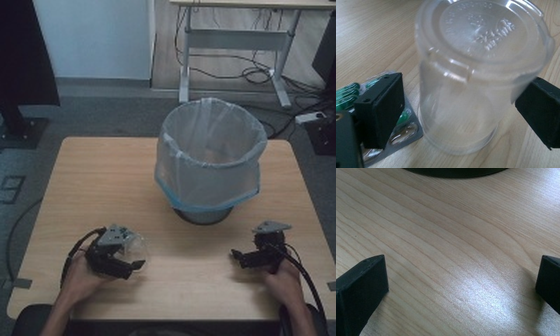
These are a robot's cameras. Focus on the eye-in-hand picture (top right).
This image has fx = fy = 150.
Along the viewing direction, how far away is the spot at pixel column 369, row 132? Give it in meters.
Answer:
It's 0.070 meters away.
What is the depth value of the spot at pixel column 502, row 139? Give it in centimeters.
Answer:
It's 12.4 centimeters away.
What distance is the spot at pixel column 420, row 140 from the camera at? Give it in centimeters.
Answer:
It's 12.2 centimeters away.
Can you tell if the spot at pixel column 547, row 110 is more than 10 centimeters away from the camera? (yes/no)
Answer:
No.
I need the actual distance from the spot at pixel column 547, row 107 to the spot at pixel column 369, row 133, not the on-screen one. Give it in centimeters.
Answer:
roughly 8.8 centimeters
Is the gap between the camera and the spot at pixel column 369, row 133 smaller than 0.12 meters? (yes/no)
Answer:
Yes.
